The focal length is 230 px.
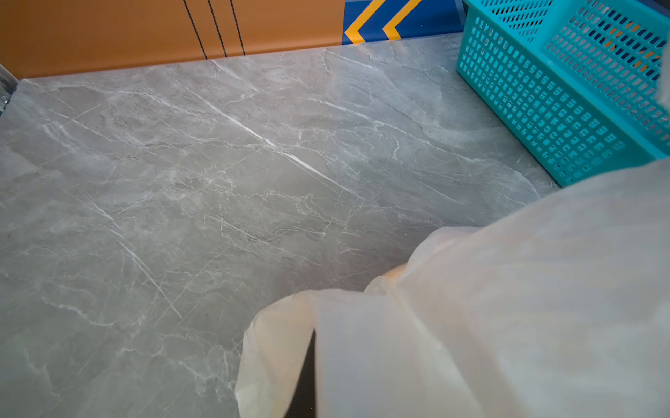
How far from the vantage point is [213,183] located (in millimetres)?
315

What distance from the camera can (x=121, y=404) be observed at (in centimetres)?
20.7

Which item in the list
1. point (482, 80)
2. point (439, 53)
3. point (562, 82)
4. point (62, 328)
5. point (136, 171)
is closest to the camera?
point (62, 328)

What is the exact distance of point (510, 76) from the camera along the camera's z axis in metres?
0.34

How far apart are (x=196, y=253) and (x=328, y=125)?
9.77 inches

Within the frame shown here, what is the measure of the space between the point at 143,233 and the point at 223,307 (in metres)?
0.13

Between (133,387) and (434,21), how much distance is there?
0.73 m

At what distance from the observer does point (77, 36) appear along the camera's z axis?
393 millimetres

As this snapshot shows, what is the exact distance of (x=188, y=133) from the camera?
1.157 feet

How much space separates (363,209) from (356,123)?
146 mm

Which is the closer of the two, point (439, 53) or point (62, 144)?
point (62, 144)

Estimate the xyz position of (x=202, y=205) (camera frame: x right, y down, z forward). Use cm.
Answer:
(-16.0, 0.1, 29.9)

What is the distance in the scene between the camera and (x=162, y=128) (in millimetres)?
356

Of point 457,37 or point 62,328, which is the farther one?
point 457,37

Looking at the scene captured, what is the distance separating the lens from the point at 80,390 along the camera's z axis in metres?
0.21

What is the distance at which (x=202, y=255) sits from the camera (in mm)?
270

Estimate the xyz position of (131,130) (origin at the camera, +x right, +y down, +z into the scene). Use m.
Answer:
(-0.294, -0.103, 0.351)

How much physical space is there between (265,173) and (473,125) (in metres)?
0.34

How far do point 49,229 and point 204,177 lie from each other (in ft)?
0.58

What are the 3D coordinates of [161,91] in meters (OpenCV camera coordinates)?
(-0.278, -0.177, 0.391)

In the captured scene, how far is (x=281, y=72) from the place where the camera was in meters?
0.42

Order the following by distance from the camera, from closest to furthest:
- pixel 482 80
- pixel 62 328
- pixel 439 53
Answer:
pixel 62 328 → pixel 482 80 → pixel 439 53

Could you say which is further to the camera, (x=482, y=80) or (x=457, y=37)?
(x=457, y=37)
